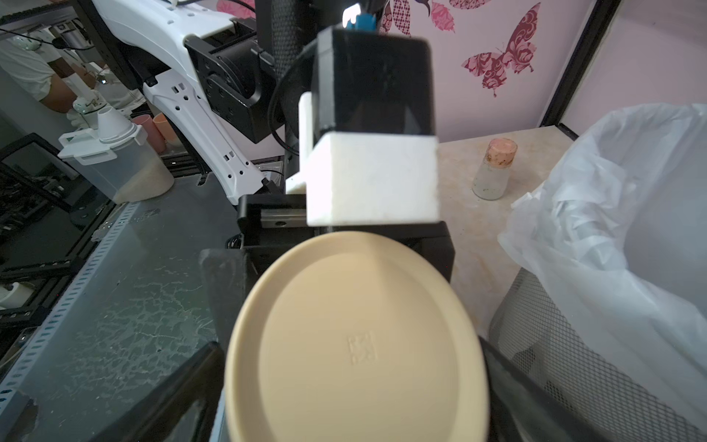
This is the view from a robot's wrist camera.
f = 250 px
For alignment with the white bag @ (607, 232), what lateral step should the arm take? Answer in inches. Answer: 6.2 in to the right
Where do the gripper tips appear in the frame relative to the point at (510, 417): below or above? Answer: above
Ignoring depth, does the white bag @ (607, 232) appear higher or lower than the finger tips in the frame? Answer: higher
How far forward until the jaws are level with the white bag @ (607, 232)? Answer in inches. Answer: 2.6 in
